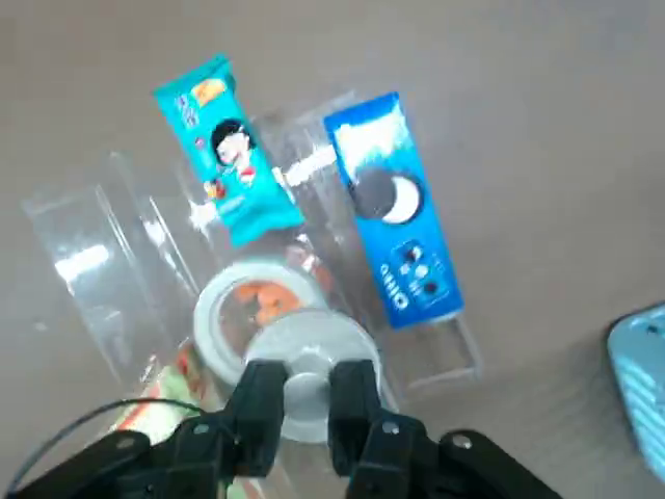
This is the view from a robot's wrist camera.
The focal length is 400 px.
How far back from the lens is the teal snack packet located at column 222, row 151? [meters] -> 0.266 meters.
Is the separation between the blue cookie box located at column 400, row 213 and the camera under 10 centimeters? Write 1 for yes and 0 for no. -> 0
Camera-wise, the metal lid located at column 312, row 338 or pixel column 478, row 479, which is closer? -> Pixel column 478, row 479.
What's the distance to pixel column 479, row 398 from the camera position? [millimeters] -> 407 millimeters.
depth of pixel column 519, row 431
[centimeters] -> 40.9 centimeters.
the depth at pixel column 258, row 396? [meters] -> 0.124 meters.
